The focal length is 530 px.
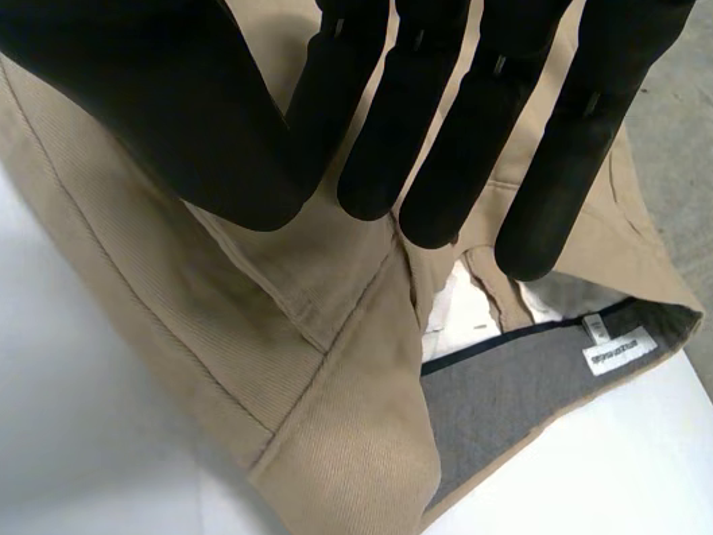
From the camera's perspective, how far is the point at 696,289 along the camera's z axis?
540mm

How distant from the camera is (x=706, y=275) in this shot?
1.752 feet

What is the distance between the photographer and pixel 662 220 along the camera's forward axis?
0.57m

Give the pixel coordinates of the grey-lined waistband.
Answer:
(529, 395)

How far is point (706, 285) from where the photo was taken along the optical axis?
0.53 metres

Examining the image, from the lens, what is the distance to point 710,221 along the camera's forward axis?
0.54 m

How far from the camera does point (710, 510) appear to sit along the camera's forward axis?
0.42 m

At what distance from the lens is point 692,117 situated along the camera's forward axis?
570mm

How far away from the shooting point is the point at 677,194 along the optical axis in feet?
1.86
